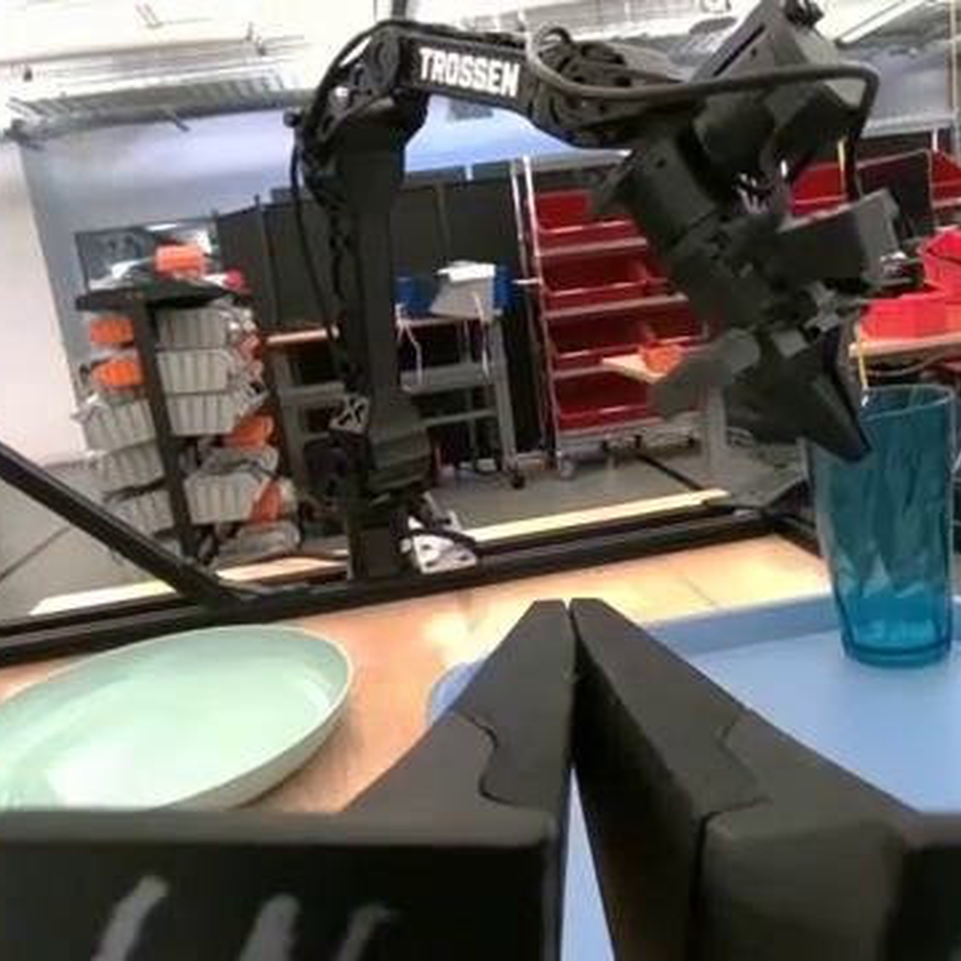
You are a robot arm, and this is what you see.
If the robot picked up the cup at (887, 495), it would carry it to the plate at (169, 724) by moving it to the left in the frame.
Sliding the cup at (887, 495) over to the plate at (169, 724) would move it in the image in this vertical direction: down.
